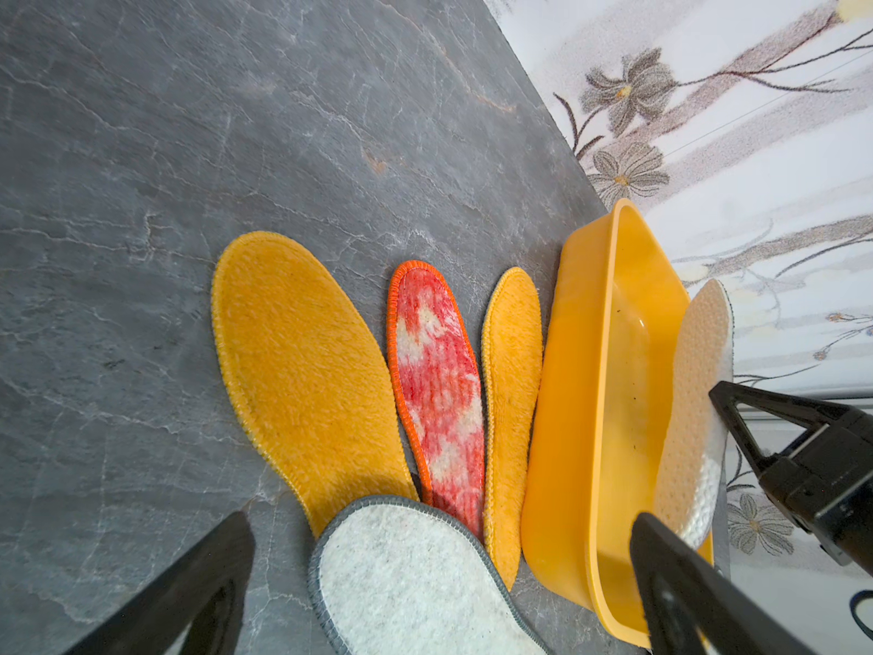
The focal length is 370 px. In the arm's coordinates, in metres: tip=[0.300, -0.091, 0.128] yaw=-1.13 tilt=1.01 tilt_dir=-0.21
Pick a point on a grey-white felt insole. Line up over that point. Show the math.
Grey-white felt insole: at (412, 582)
Where the gripper would land: (278, 488)
Gap right in the image ≈ 0.065 m
Gap up in the image ≈ -0.047 m
Image right, in the arm's axes = (cos(yaw), sin(yaw)) = (cos(-1.13), sin(-1.13)) = (0.427, -0.904)
Image up, in the arm's axes = (-sin(yaw), cos(yaw)) = (0.904, 0.427)
Move = gap right × image right + gap up × image up = 0.065 × (0.427, -0.904) + (-0.047) × (0.904, 0.427) = (-0.015, -0.079) m
Goal = tip + move = (0.300, -0.091) + (-0.015, -0.079) = (0.285, -0.170) m
Distance to move = √((-0.015)² + (-0.079)²) = 0.080 m
Lined up already (within 0.02 m)? 0.080 ≥ 0.02, so no
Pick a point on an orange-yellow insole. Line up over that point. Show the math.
Orange-yellow insole: at (297, 370)
Where the gripper would land: (278, 488)
Gap right in the image ≈ 0.000 m
Gap up in the image ≈ 0.052 m
Image right, in the arm's axes = (cos(yaw), sin(yaw)) = (cos(-1.13), sin(-1.13)) = (0.427, -0.904)
Image up, in the arm's axes = (-sin(yaw), cos(yaw)) = (0.904, 0.427)
Move = gap right × image right + gap up × image up = 0.000 × (0.427, -0.904) + 0.052 × (0.904, 0.427) = (0.047, 0.022) m
Goal = tip + move = (0.300, -0.091) + (0.047, 0.022) = (0.347, -0.069) m
Distance to move = √(0.047² + 0.022²) = 0.052 m
Lined up already (within 0.02 m)? 0.052 ≥ 0.02, so no
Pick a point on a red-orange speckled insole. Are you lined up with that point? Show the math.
Red-orange speckled insole: at (437, 387)
Where the gripper would land: (278, 488)
Gap right in the image ≈ 0.093 m
Gap up in the image ≈ 0.050 m
Image right, in the arm's axes = (cos(yaw), sin(yaw)) = (cos(-1.13), sin(-1.13)) = (0.427, -0.904)
Image up, in the arm's axes = (-sin(yaw), cos(yaw)) = (0.904, 0.427)
Move = gap right × image right + gap up × image up = 0.093 × (0.427, -0.904) + 0.050 × (0.904, 0.427) = (0.085, -0.063) m
Goal = tip + move = (0.300, -0.091) + (0.085, -0.063) = (0.385, -0.154) m
Distance to move = √(0.085² + (-0.063)²) = 0.106 m
Lined up (within 0.02 m)? 0.106 ≥ 0.02, so no
